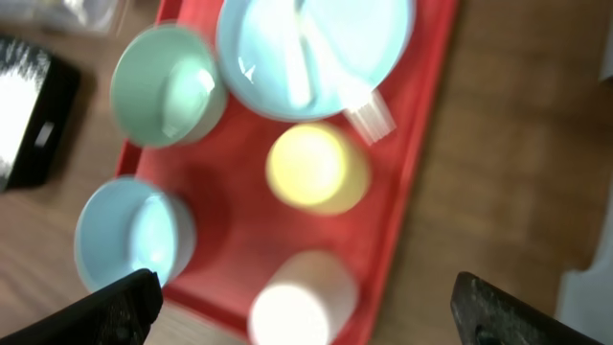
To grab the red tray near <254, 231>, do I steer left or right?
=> left
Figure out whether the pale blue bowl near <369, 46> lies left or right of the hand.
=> right
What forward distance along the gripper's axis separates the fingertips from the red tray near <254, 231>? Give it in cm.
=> approx. 18.3 centimetres
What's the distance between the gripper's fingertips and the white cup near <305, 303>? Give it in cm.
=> approx. 11.9 centimetres
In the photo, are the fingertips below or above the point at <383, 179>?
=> below
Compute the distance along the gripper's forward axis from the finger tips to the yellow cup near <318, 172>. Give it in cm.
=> approx. 11.6 centimetres
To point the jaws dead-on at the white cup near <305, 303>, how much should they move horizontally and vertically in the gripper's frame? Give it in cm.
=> right: 0.1 centimetres / down: 9.1 centimetres
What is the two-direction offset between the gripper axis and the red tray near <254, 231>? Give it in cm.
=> left: 5.0 centimetres / down: 11.0 centimetres
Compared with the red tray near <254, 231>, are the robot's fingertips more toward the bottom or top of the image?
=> bottom
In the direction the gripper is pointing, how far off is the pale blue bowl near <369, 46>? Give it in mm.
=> approx. 239 millimetres
